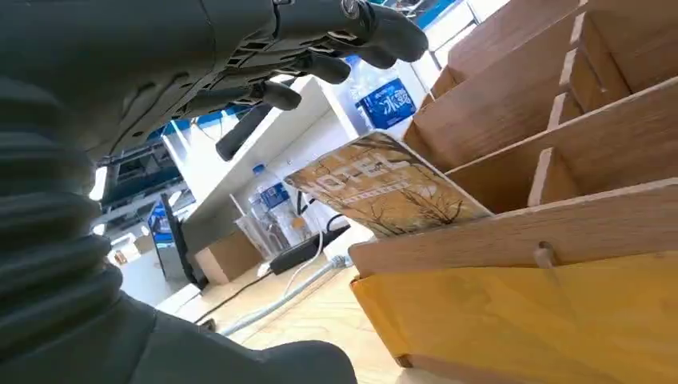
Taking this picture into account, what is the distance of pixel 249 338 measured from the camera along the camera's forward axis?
0.360 m
